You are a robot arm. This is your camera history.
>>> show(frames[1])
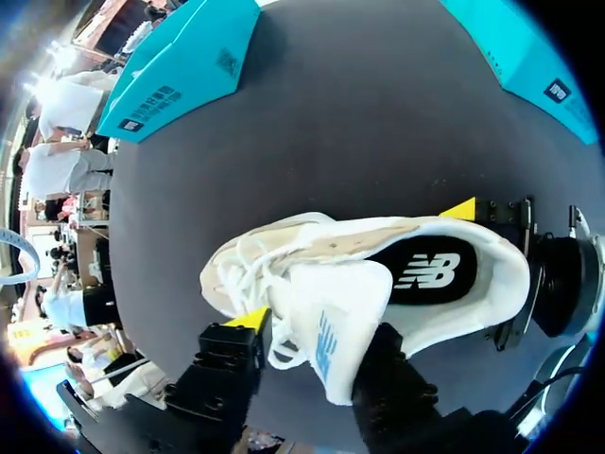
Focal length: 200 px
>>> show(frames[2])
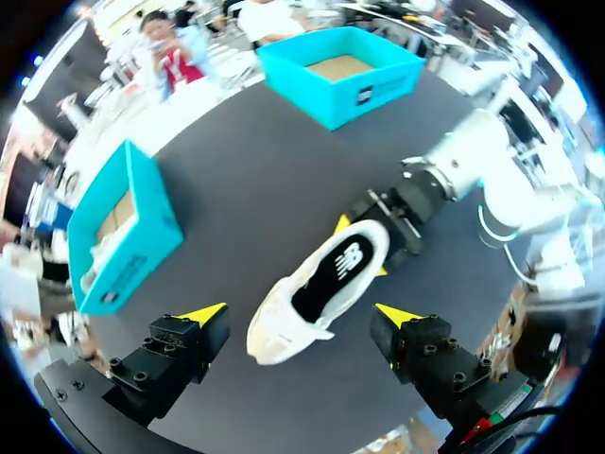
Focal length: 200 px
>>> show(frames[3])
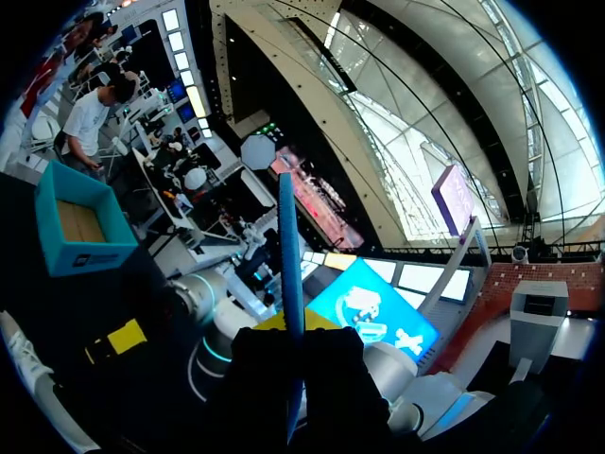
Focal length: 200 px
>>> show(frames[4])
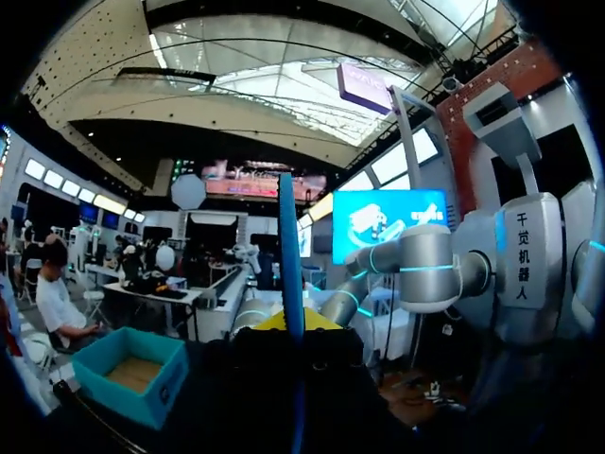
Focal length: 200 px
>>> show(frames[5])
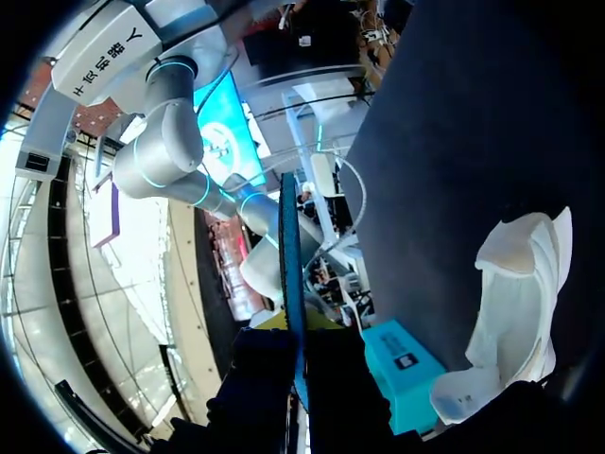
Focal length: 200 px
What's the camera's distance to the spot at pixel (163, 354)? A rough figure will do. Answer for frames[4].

533 millimeters

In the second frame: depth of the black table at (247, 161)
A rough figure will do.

421 millimeters

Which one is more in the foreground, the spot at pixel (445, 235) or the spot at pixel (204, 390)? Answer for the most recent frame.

The spot at pixel (445, 235)

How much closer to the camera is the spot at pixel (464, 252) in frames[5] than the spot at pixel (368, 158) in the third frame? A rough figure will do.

5298 millimeters

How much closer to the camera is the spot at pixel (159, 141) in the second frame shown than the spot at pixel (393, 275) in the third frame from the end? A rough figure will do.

2856 millimeters

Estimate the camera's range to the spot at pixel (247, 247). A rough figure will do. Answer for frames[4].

3224 millimeters

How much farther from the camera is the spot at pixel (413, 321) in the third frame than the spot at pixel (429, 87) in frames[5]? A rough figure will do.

1125 millimeters

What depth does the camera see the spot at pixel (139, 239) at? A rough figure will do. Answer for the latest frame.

4164 millimeters

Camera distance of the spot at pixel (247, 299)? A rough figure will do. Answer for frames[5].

6419 millimeters

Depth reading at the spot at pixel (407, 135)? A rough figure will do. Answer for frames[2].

415 millimeters

